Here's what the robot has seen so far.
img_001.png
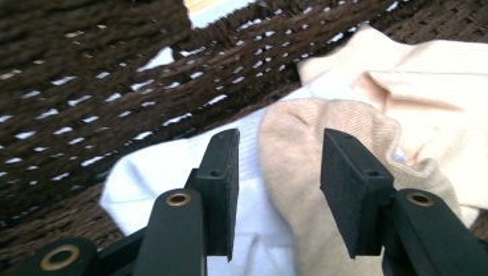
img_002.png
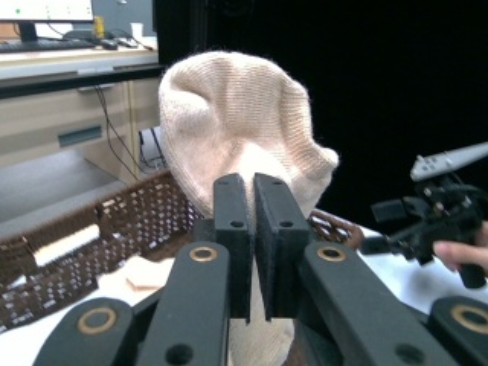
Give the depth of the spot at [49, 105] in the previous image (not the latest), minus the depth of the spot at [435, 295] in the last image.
-32.0 centimetres
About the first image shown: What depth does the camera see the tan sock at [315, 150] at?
~14.2 centimetres
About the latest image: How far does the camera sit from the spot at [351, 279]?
~6.5 centimetres
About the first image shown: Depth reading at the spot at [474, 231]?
~13.7 centimetres
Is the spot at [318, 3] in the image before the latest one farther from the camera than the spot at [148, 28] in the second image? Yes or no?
No
